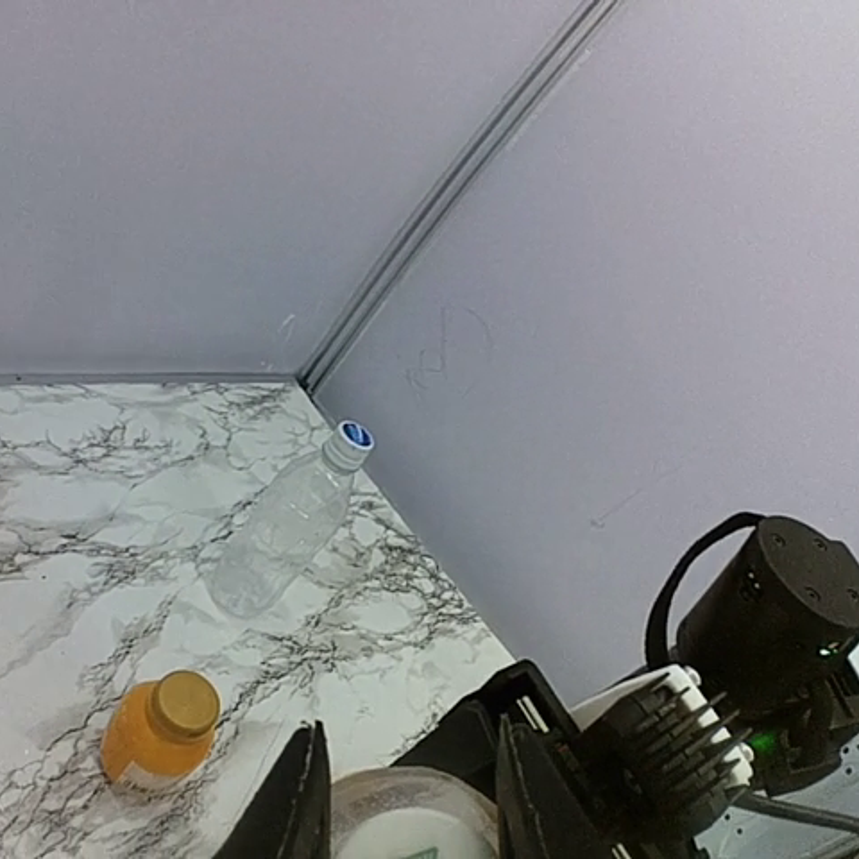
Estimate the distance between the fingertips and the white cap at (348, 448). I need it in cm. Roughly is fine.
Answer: Around 35 cm
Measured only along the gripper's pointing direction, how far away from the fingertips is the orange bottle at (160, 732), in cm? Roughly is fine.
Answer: Around 14 cm
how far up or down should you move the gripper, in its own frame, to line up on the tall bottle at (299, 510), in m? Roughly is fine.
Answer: 0.15 m down
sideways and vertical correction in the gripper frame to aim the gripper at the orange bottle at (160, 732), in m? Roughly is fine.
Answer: 0.14 m left; 0.19 m down
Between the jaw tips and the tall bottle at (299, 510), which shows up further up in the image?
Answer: The tall bottle at (299, 510)
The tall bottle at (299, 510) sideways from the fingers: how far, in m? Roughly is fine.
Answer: 0.08 m left
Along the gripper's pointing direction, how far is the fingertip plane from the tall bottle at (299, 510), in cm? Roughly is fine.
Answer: Around 32 cm
